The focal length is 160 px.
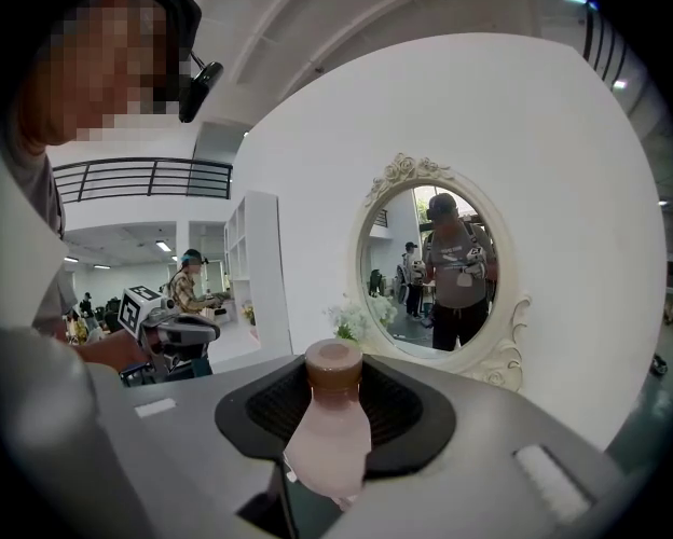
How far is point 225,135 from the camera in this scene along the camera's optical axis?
2723mm

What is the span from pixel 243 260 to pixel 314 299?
0.729 meters

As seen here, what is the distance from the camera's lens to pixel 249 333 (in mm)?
1348

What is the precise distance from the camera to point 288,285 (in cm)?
113.2

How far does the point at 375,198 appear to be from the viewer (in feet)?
1.779

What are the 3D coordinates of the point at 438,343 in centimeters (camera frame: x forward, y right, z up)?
(45.1, 33.1, -24.0)

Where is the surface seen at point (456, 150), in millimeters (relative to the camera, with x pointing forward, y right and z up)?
(341, 342, 342)

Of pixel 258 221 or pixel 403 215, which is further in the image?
pixel 258 221

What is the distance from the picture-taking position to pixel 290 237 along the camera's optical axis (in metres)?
1.063

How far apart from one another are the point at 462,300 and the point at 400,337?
25.7 centimetres

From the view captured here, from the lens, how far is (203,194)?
245.9 centimetres

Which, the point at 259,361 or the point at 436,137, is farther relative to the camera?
the point at 259,361

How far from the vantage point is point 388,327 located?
587 mm

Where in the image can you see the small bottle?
[328,436]

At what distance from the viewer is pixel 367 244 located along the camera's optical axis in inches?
24.51

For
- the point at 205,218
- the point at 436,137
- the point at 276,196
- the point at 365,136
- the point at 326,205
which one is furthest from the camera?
the point at 205,218

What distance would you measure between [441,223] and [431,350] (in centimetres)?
41.0

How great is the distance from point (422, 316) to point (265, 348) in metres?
1.075
